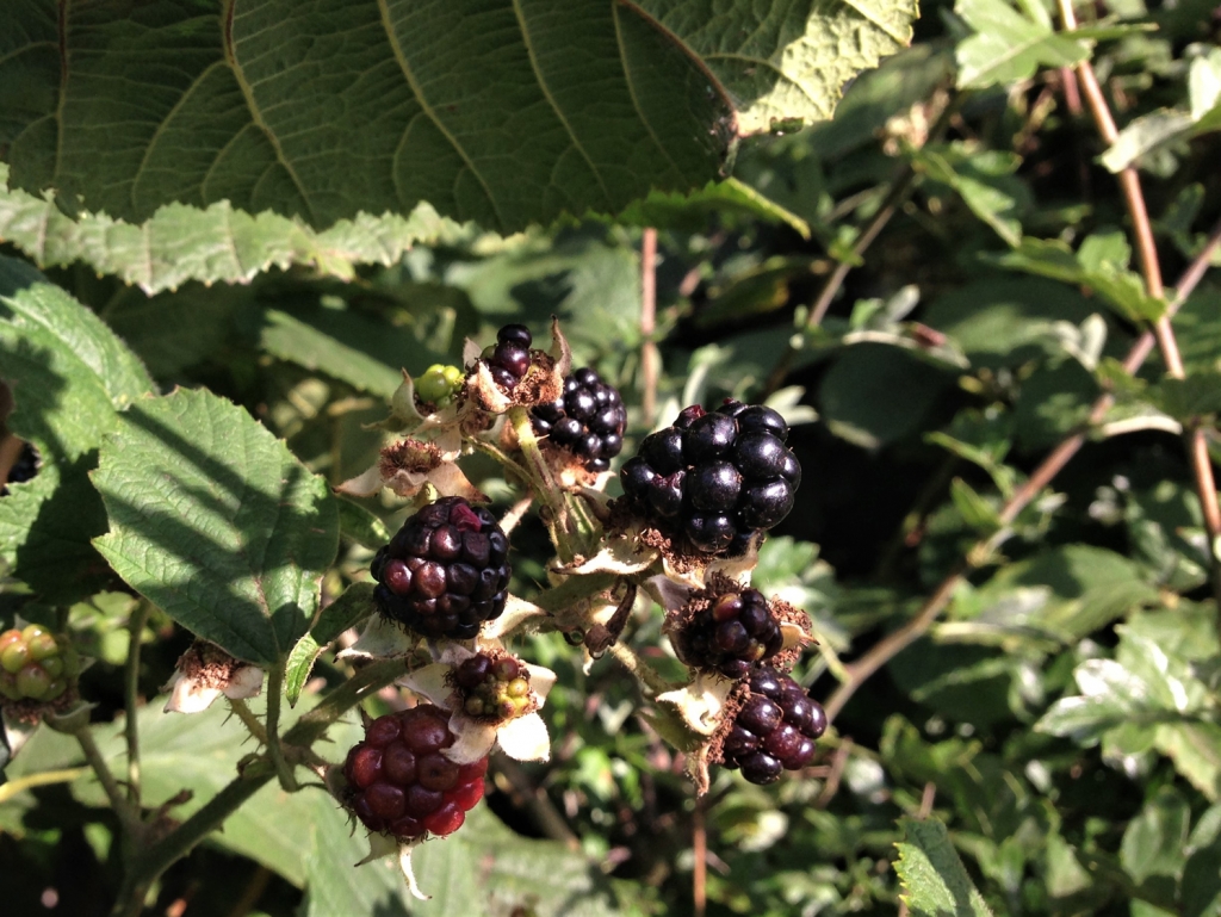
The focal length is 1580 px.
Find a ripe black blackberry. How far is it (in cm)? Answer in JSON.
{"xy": [714, 476], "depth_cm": 16.9}
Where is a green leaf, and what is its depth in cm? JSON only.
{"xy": [216, 521], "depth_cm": 18.9}
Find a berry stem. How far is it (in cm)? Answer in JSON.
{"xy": [134, 696], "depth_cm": 20.3}
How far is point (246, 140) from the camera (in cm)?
22.1
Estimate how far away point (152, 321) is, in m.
0.270
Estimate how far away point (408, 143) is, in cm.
22.3
